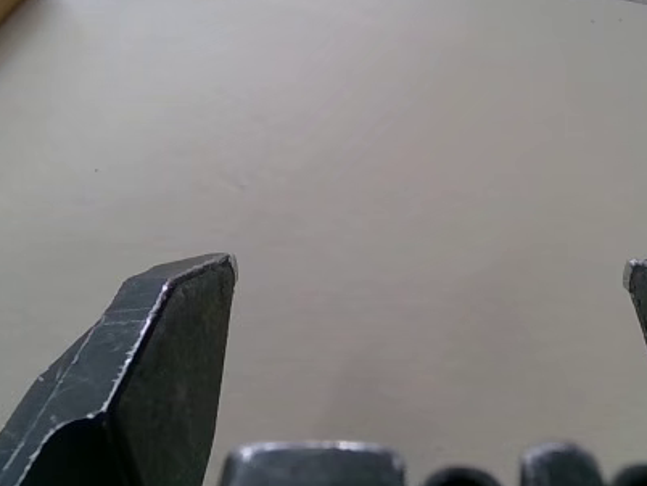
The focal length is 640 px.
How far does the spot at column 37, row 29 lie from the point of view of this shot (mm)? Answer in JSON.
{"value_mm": 269}

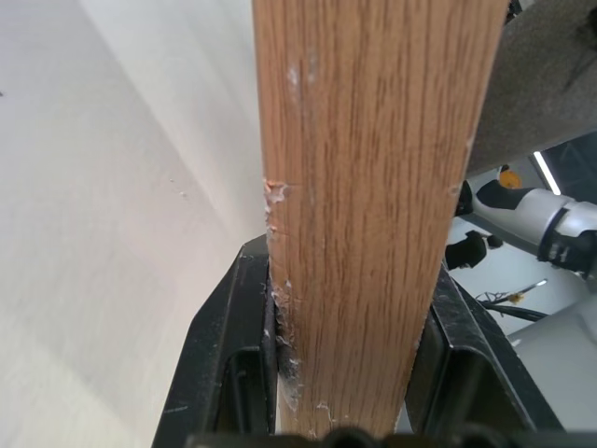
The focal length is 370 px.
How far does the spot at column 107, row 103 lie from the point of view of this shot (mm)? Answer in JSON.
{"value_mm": 172}

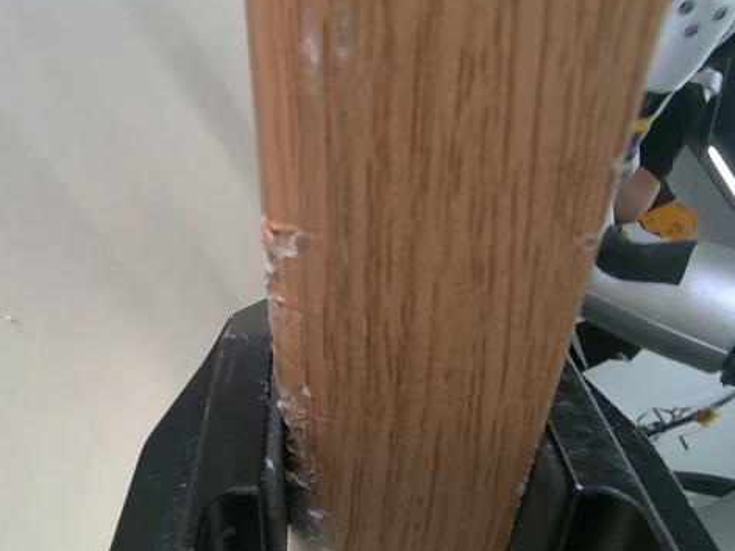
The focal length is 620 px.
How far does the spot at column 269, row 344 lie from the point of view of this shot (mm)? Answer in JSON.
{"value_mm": 77}

